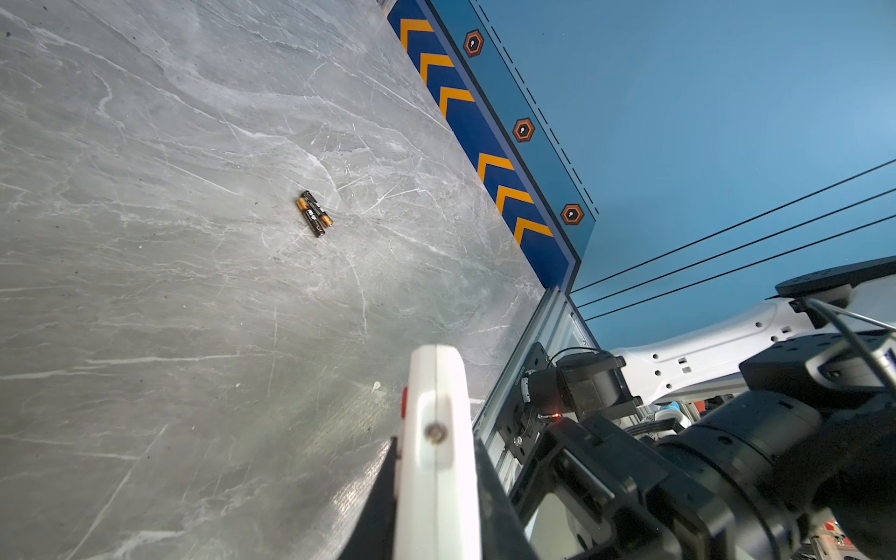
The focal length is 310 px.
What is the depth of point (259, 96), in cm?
36.5
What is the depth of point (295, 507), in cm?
24.5
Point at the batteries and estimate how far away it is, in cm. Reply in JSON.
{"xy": [314, 213], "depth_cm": 34.7}
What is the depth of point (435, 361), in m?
0.087
